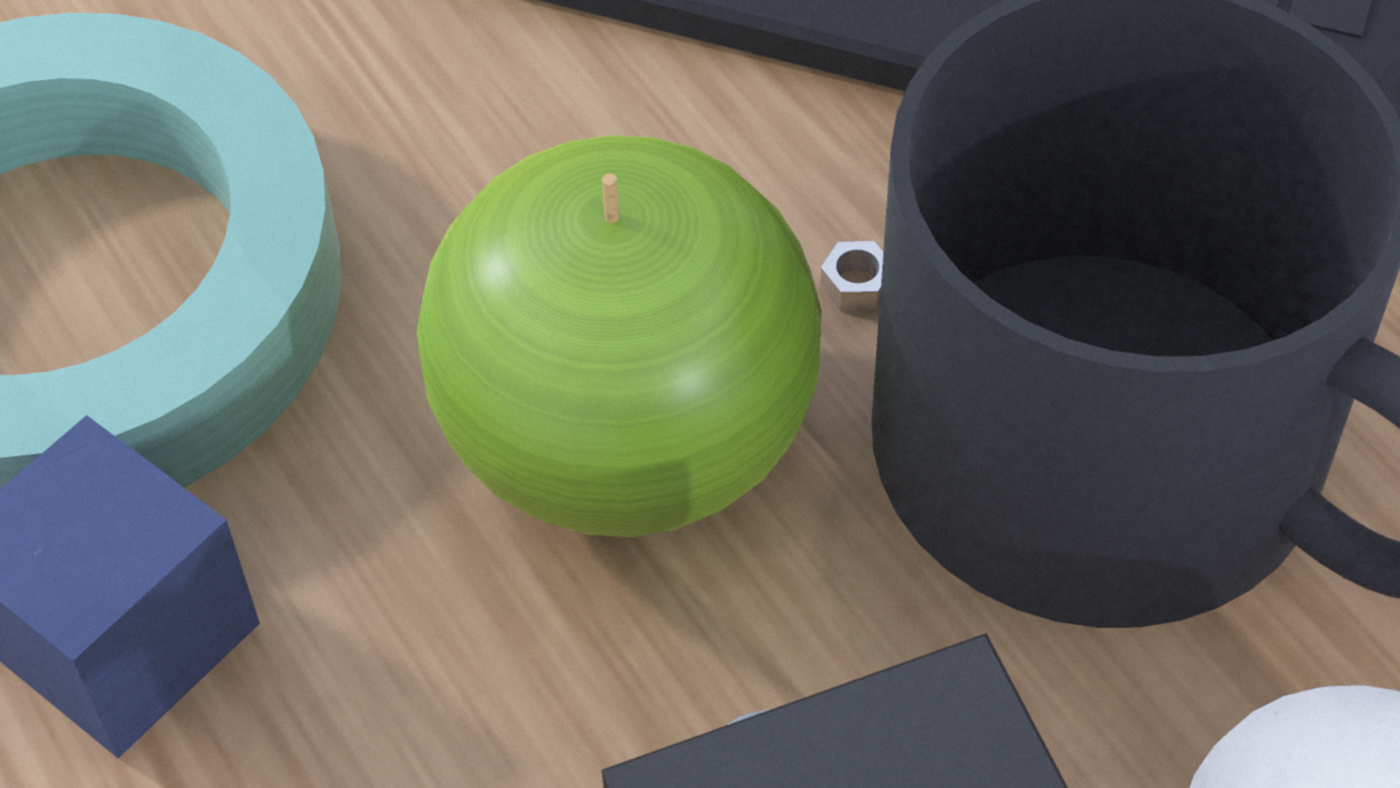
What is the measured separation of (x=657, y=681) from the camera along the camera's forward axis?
0.45 m

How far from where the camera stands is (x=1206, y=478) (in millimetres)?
413

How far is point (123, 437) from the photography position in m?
0.45

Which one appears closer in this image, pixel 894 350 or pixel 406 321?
pixel 894 350

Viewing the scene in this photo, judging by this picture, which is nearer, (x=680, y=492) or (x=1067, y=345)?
(x=1067, y=345)

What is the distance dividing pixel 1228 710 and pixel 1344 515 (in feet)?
0.13

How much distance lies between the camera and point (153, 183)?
520mm

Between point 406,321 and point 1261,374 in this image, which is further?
point 406,321

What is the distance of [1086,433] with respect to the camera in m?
0.40

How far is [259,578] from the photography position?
46.2cm

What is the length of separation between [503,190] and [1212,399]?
0.13 m

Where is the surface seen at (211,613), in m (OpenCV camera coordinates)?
(-0.088, 0.040, 0.440)

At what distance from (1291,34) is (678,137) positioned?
144 mm

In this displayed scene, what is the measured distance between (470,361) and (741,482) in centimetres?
5.3

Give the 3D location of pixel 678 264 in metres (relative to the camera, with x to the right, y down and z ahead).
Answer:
(-0.004, -0.022, 0.419)

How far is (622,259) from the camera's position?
41.9 cm

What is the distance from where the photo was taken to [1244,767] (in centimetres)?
38.4
